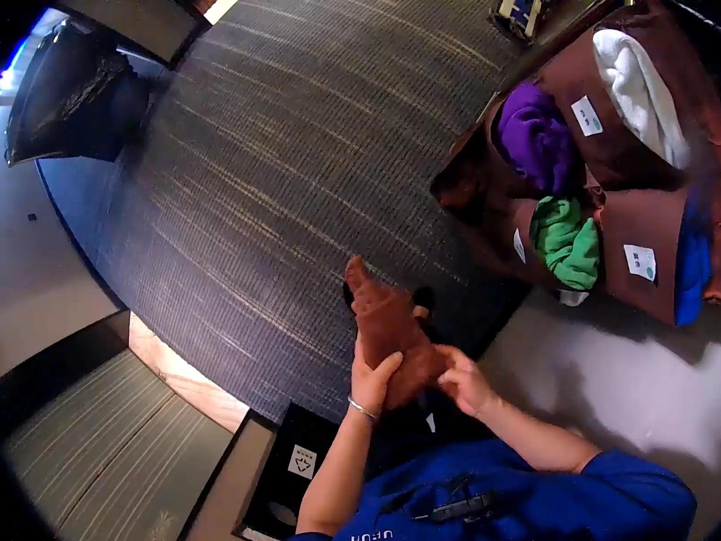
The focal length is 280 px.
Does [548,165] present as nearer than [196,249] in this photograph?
Yes

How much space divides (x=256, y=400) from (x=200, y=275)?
0.653 m

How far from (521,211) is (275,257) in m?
0.919

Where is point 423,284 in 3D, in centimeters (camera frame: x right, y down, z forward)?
(24.1, 5.4, 105.0)

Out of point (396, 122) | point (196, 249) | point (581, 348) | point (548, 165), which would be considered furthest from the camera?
point (196, 249)

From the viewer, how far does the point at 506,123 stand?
30.1 cm

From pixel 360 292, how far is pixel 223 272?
0.902 metres

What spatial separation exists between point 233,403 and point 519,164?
1.499 meters

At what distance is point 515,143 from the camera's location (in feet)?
0.972

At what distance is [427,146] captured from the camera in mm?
945

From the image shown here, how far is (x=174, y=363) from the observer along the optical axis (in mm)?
1208

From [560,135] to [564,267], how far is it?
0.187 meters

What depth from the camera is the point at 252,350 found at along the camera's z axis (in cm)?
114.8

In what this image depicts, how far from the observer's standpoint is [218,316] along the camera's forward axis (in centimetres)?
113.9

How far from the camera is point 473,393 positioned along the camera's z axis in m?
0.342

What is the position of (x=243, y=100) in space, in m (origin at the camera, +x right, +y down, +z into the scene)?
(-0.517, -0.719, 0.949)

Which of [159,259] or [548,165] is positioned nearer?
[548,165]

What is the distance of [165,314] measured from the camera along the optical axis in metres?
1.163

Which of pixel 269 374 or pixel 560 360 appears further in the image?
pixel 269 374

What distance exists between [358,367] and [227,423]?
50.64 inches

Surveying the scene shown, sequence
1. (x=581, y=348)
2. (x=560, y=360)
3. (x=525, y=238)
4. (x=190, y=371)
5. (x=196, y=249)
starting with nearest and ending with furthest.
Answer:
(x=525, y=238), (x=581, y=348), (x=560, y=360), (x=196, y=249), (x=190, y=371)

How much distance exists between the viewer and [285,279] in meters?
1.089

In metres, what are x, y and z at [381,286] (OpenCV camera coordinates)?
(0.031, 0.024, 0.409)
